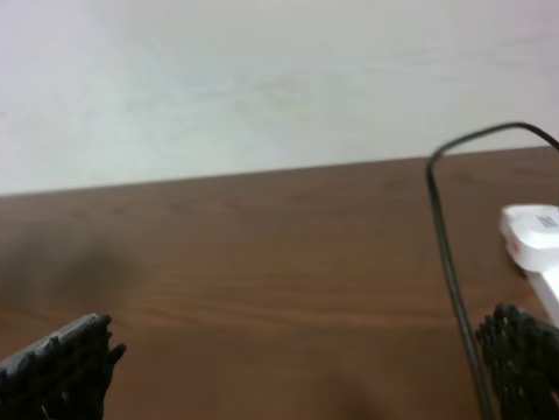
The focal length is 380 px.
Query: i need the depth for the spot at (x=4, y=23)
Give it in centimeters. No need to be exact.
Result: The camera is 62 cm from the spot at (x=4, y=23).
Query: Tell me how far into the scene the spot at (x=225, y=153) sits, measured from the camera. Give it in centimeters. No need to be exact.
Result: Roughly 65 cm.
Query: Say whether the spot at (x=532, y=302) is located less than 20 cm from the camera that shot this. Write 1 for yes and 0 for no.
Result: 0
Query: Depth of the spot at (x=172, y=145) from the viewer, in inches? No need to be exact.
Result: That's 26 in.
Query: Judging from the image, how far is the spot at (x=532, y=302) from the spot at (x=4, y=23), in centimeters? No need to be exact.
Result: Around 82 cm, point to point.
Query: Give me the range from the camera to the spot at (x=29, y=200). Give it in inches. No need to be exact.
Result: The camera is 31 in from the spot at (x=29, y=200).
